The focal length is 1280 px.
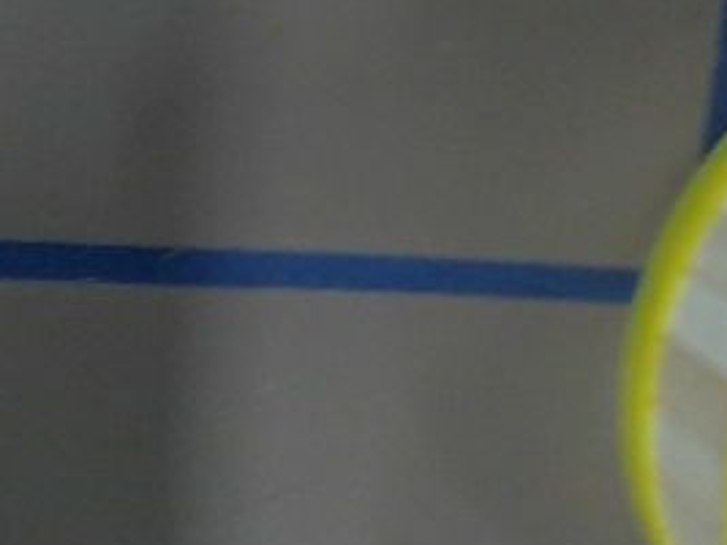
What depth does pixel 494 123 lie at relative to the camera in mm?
330

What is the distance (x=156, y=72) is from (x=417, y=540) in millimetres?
154

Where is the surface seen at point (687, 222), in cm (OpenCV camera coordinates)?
(8.2, -1.3, 33.7)

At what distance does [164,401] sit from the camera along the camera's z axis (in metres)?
0.338

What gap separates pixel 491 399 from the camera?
359mm

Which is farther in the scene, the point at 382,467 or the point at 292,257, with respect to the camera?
the point at 382,467

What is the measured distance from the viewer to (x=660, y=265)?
1.133 feet

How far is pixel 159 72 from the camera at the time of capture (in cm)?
30.6

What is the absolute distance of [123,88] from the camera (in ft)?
1.002

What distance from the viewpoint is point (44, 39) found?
0.297 metres

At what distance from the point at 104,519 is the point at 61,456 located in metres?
0.022

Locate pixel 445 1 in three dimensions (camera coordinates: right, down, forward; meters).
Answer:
(0.020, -0.067, 0.315)

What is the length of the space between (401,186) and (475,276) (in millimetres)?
33

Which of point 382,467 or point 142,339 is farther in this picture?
point 382,467

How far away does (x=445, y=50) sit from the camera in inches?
12.58

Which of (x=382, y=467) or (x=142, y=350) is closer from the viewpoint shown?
(x=142, y=350)

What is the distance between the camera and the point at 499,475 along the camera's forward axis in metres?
0.369

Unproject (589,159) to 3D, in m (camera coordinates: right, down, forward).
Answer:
(0.059, -0.030, 0.340)

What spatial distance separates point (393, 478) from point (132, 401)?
0.251 feet

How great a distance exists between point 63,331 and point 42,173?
0.141 ft

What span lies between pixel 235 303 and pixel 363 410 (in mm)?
48
